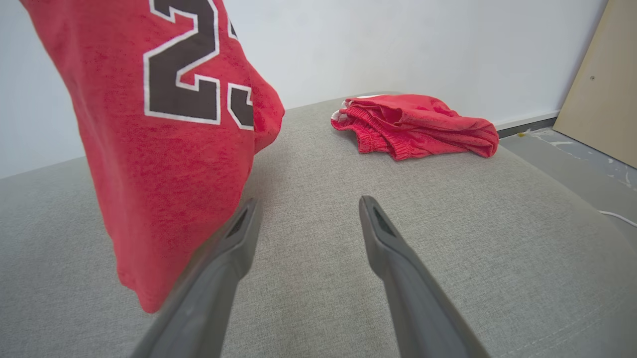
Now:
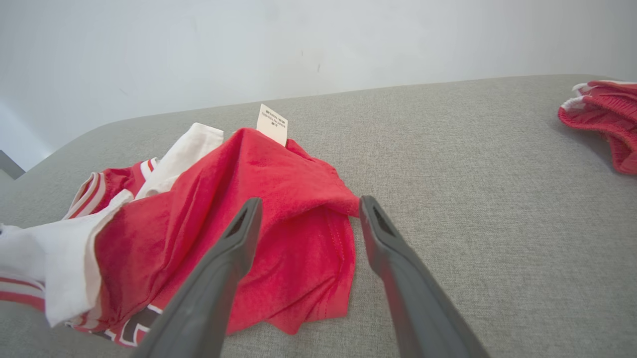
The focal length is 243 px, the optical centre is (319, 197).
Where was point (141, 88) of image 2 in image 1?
out of view
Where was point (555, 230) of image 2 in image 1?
[315, 195]
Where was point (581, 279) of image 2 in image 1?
[324, 219]
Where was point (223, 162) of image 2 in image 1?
moved
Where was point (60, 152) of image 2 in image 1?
out of view
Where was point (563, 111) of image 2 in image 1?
[333, 120]
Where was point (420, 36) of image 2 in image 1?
[264, 75]
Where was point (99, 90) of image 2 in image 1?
out of view
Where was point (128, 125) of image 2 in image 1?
out of view
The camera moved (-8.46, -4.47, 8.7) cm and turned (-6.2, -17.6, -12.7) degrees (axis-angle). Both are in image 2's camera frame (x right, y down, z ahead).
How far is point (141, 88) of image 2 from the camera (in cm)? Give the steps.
Match in image 1: out of view, so can't triangulate
Depth ≈ 67.0 cm
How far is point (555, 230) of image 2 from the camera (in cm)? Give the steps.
Match in image 1: (315, 195)
Lens distortion: too large to triangulate
Depth ≈ 16.1 cm
